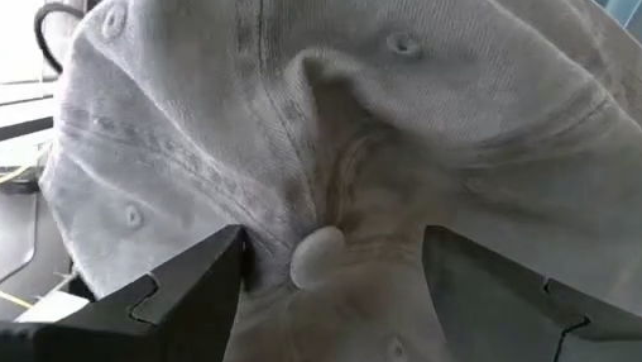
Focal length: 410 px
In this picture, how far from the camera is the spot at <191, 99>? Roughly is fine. approx. 10 cm
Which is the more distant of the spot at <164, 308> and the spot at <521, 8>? the spot at <521, 8>
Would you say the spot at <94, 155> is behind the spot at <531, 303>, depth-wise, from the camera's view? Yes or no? yes
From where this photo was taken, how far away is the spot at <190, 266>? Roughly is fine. approx. 8 cm
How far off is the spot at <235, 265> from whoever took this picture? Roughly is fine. approx. 8 cm
